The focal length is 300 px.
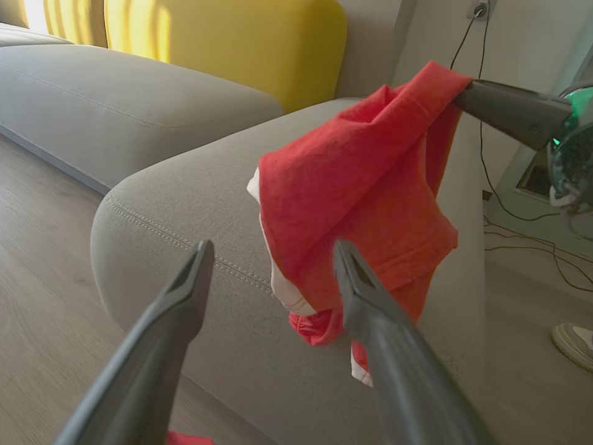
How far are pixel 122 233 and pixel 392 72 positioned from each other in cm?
135.9

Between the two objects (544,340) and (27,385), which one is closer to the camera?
(27,385)

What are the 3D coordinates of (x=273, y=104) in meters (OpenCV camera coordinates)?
(-0.081, -0.408, 1.024)

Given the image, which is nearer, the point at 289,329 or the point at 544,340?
the point at 289,329

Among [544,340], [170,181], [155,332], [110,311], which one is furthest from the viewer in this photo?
[544,340]

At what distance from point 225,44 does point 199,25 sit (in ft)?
0.498

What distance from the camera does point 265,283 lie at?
13.45 inches

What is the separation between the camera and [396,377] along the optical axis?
69mm

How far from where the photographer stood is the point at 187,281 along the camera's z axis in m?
0.087

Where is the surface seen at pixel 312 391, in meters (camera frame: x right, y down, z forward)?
(0.017, 0.185, 0.335)

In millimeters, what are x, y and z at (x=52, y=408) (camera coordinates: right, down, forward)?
(-412, 315, 480)

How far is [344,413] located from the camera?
0.328 metres

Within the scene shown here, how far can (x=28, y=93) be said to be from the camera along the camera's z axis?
2.877 ft

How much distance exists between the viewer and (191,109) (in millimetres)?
755

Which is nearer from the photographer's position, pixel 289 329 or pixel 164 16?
pixel 289 329

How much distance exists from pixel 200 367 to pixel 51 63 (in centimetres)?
109.8

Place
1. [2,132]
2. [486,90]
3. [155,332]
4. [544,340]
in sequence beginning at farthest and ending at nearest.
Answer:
[2,132] > [544,340] > [486,90] > [155,332]

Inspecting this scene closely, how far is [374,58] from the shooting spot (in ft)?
4.021

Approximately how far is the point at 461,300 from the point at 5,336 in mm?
808

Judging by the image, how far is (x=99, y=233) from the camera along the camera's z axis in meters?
0.433

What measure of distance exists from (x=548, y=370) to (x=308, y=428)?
28.61 inches

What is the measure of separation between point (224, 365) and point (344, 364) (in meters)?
0.164

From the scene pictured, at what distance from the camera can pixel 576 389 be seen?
28.15 inches
